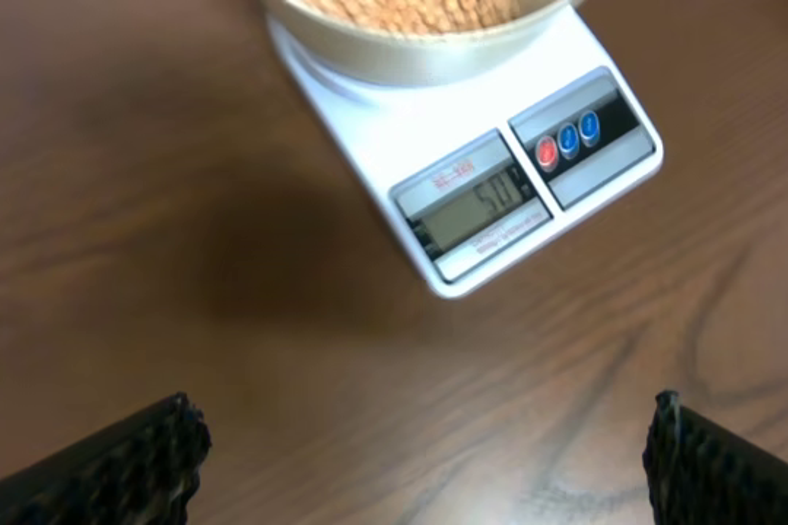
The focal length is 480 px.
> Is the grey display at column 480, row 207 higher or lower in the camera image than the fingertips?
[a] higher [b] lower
a
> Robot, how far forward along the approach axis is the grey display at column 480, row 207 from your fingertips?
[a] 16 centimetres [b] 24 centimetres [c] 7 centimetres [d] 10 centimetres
a
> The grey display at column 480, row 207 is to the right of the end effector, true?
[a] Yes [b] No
a
